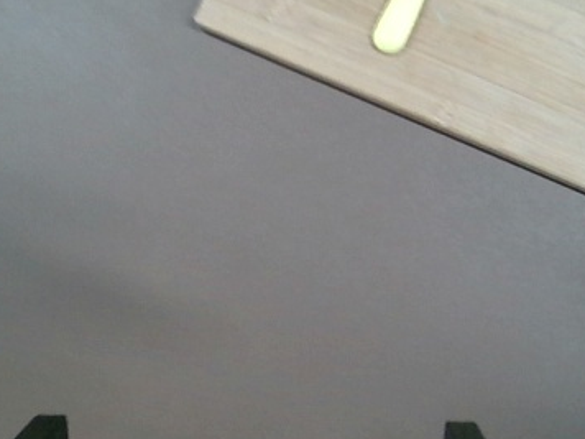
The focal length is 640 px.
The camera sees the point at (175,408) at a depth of 0.464 m.
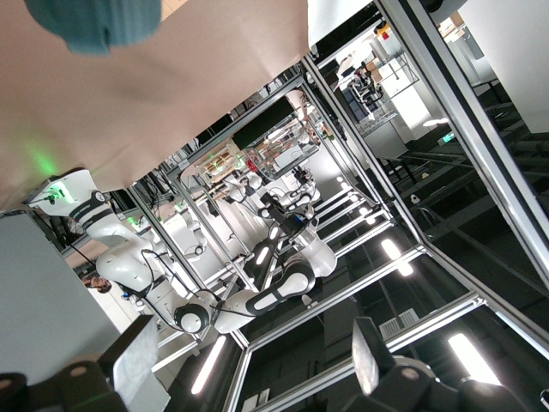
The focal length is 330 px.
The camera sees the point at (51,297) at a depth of 1.721 m.
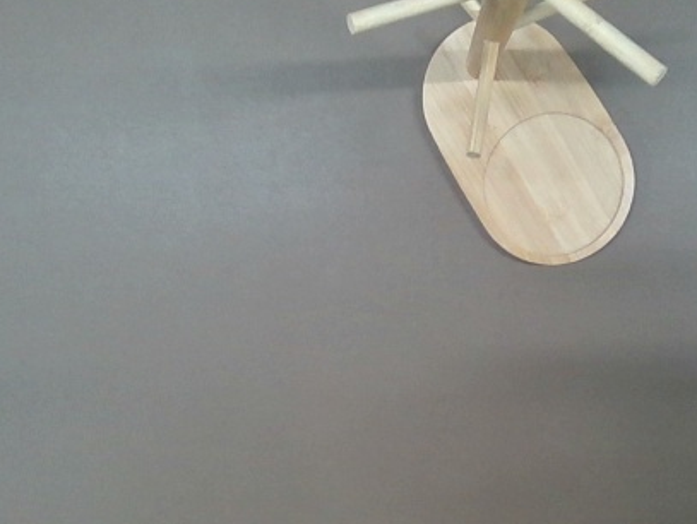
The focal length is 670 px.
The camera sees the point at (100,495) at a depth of 0.642 m.
